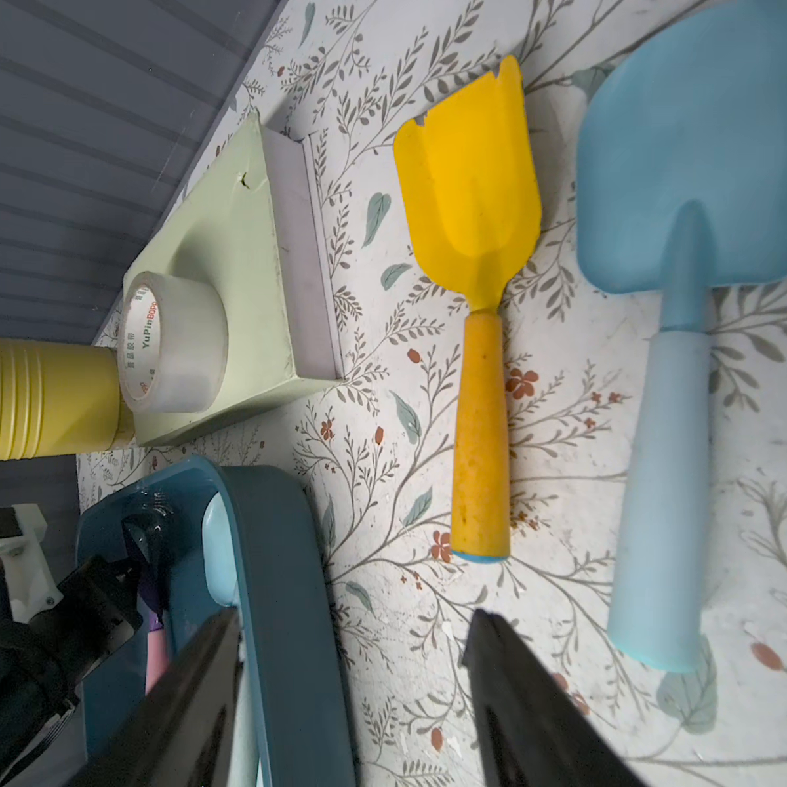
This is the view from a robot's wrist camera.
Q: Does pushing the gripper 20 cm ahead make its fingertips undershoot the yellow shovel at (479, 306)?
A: No
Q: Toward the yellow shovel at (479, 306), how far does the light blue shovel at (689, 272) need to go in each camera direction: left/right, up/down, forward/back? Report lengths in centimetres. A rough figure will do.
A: 6 cm left, 0 cm down, 6 cm forward
